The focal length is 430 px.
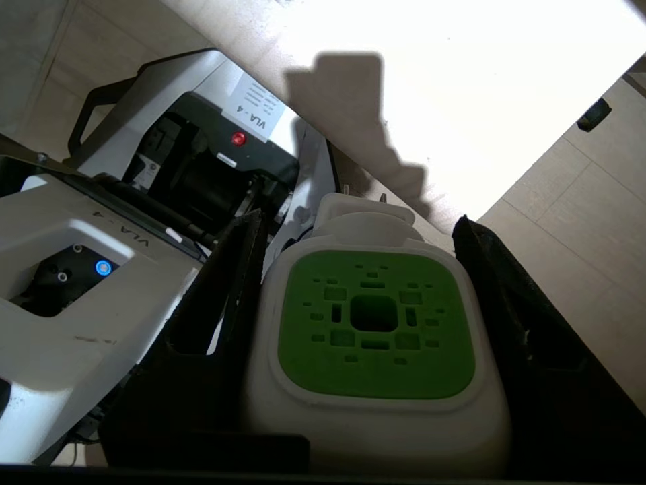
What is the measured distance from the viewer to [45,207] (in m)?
0.350

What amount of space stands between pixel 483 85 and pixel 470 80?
0.036 feet

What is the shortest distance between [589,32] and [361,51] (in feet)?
0.536

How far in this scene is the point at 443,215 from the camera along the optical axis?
349mm

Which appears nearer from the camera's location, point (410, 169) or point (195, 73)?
point (410, 169)

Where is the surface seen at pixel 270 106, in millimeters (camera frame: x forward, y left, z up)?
(942, 114, 295)

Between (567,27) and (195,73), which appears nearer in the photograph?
(567,27)

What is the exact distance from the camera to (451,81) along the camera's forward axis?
0.324 m

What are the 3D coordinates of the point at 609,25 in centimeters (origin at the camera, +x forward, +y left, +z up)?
(30.7, -20.4, 15.4)

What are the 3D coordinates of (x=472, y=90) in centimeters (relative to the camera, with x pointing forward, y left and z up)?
(32.4, -11.1, 11.3)

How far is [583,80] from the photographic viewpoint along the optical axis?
31.7 centimetres

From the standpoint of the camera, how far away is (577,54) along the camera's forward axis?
314mm

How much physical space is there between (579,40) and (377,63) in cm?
14.5

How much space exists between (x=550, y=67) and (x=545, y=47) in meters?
0.015

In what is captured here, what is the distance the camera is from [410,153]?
339 mm

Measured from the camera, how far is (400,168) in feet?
1.127

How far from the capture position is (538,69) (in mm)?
318

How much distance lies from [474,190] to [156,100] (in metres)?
0.683

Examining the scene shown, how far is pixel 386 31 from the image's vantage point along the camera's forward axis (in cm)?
31.7
